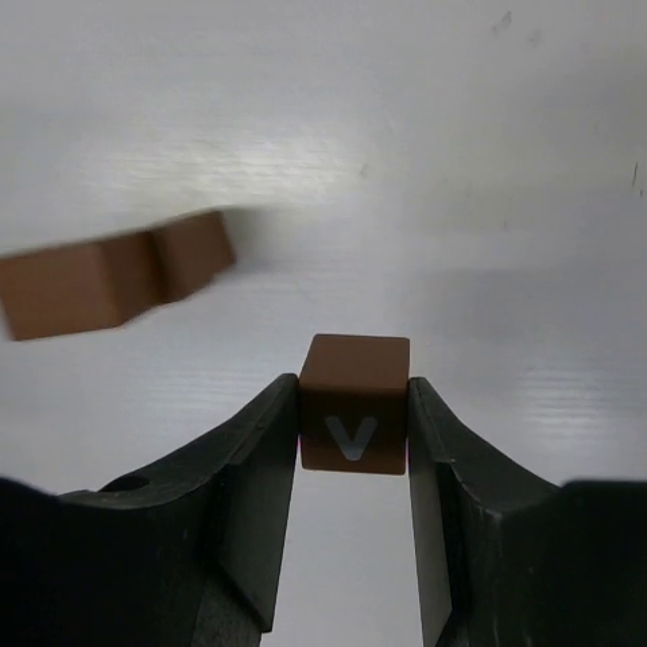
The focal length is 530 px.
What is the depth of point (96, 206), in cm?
25.8
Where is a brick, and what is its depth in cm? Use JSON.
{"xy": [194, 248], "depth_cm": 21.5}
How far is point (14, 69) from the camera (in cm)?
24.2
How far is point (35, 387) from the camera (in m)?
0.29
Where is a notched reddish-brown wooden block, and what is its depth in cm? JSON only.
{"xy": [353, 380], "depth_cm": 13.7}
